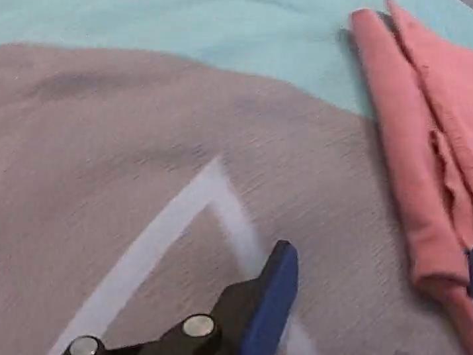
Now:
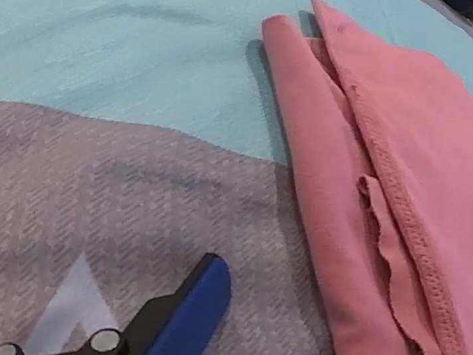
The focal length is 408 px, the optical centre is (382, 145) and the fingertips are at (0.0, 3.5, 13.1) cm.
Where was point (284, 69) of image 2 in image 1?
[369, 49]
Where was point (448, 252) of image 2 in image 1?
out of view
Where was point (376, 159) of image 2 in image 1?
[443, 119]
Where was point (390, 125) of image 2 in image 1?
[454, 97]
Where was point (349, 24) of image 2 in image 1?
[418, 23]
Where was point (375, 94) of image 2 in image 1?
[441, 75]
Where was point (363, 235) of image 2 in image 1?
[433, 171]
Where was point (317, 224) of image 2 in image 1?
[397, 157]
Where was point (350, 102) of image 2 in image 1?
[422, 78]
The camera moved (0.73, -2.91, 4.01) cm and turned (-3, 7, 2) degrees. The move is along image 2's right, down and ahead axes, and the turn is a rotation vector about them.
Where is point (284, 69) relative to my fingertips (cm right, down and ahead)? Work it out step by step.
Same point in image 1: (369, 49)
Lens distortion: small
With the camera's turn undone = (369, 49) rotated by (3, -7, -2) degrees = (314, 26)
Disparity in y = 26 - 69 = -43 px
Pixels from centre = 26 - 145 = -119 px
Depth = (focal length · move down - pixels from centre · move ahead) / disparity = (408 · (-2.91) - (-119) · 4.01) / (-43) = (-1187.28 - (-477.19)) / (-43) = -710.09 / (-43) = 16.5 cm
Right of the camera ≈ -4.1 cm
Down from the camera ≈ -3.2 cm
From the fingertips = (right, down, depth) - fingertips = (-4.1, -3.2, 16.5) - (0.0, 3.5, 13.1) = (-4.1, -6.7, 3.4) cm
Between the fingers? no
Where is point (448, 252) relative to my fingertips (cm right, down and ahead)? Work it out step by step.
Same point in image 1: out of view, so can't triangulate
Depth ≈ 14.9 cm
Right of the camera ≈ 2.5 cm
Down from the camera ≈ 4.1 cm
From the fingertips = (right, down, depth) - fingertips = (2.5, 4.1, 14.9) - (0.0, 3.5, 13.1) = (2.5, 0.6, 1.8) cm
Between the fingers? no
